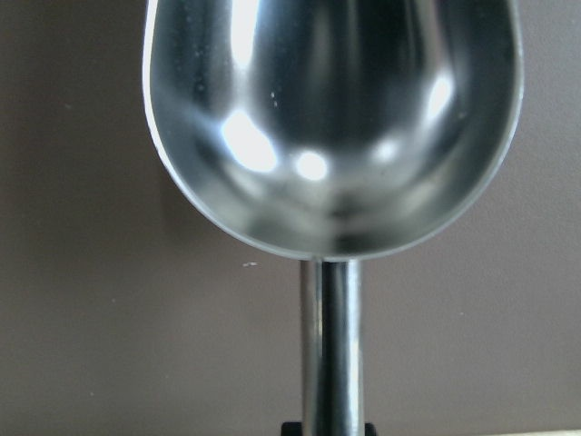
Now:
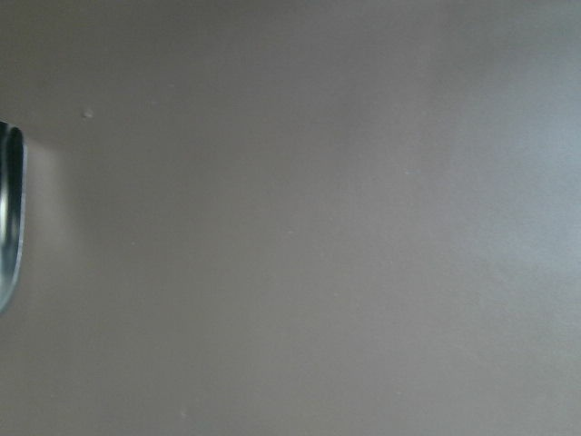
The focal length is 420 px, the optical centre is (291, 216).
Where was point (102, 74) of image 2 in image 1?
out of view
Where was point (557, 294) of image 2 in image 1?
out of view
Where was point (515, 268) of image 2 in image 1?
out of view
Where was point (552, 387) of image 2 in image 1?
out of view
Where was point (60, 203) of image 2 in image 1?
out of view
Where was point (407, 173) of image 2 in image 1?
out of view
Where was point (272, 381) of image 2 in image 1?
out of view
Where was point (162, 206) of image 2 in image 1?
out of view
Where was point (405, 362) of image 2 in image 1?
out of view
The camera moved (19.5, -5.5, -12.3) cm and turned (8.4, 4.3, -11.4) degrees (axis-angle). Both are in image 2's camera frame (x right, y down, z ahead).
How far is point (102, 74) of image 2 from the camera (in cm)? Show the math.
In image 1: out of view, so can't triangulate
Depth ~ 28.2 cm
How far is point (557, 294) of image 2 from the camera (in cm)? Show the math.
In image 1: out of view, so can't triangulate
Depth ~ 33.5 cm
